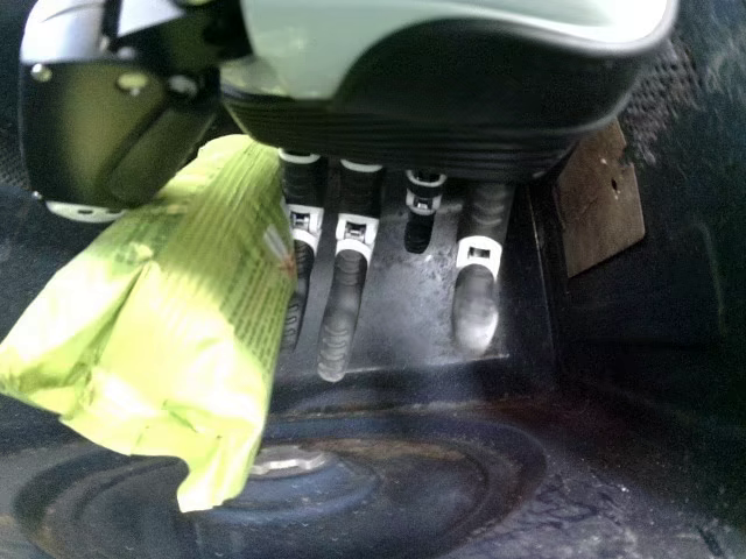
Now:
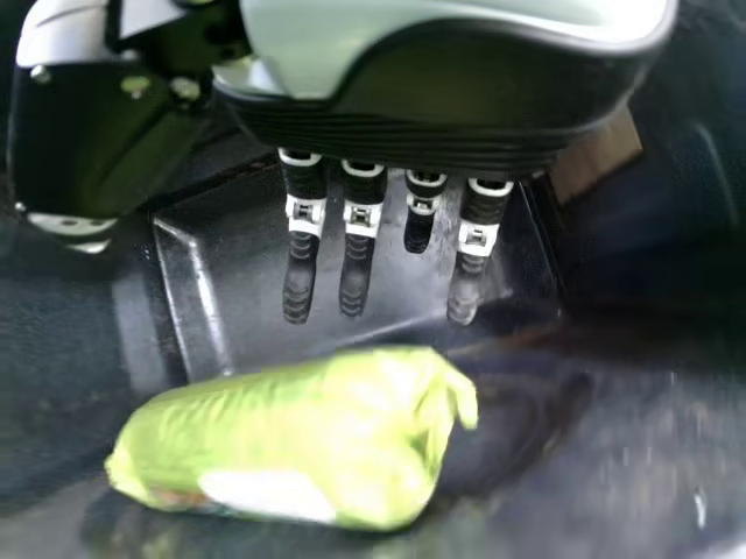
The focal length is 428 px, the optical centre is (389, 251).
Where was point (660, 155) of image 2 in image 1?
[661, 245]
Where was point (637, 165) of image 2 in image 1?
[639, 252]
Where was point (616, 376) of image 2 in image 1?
[572, 470]
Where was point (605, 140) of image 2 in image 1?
[614, 219]
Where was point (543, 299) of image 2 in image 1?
[539, 369]
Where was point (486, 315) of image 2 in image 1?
[479, 374]
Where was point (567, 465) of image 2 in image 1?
[475, 556]
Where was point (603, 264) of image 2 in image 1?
[597, 347]
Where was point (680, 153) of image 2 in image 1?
[680, 247]
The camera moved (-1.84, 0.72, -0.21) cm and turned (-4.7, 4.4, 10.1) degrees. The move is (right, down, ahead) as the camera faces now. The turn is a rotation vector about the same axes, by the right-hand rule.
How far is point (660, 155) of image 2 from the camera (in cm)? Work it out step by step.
In image 1: (661, 245)
Lens distortion: too large to triangulate
Estimated depth ~ 12.9 cm
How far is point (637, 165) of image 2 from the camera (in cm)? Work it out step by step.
In image 1: (639, 252)
Lens distortion: too large to triangulate
Estimated depth ~ 14.7 cm
